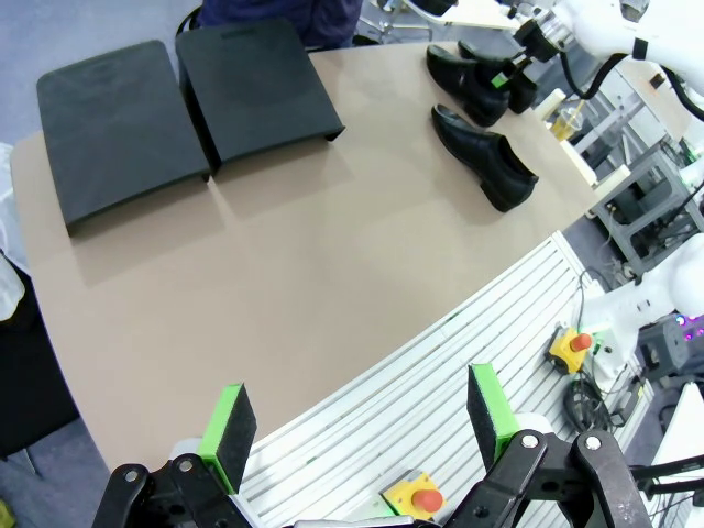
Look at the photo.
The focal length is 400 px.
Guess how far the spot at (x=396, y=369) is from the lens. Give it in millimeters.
701 mm
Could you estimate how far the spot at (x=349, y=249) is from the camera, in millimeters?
605 mm
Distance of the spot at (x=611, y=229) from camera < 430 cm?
Yes
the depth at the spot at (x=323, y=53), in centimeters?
77.7 cm
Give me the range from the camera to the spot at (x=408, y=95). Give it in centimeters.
81.2 cm
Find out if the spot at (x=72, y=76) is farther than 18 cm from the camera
Yes
